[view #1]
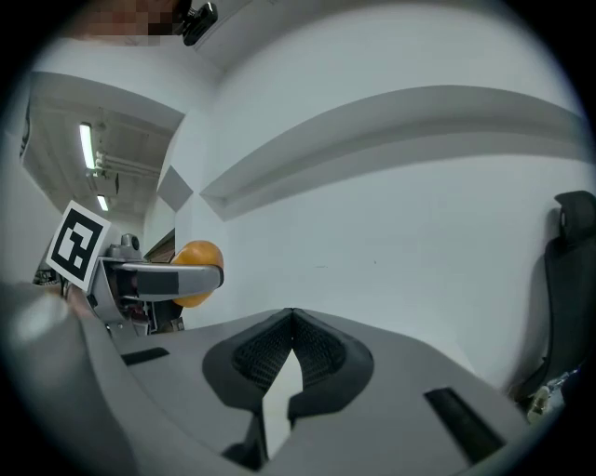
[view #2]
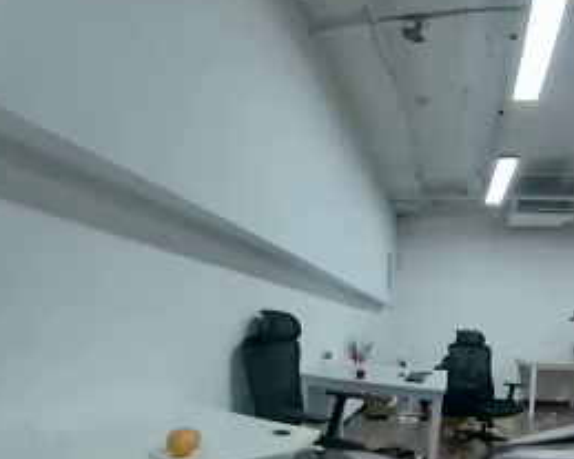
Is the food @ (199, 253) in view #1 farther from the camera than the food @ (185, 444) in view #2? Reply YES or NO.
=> NO.
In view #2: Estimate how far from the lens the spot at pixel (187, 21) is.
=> About 109.3 cm.
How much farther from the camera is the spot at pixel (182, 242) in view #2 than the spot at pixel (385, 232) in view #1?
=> 90.7 cm.
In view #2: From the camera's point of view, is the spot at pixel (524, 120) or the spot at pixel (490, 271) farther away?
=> The spot at pixel (490, 271).
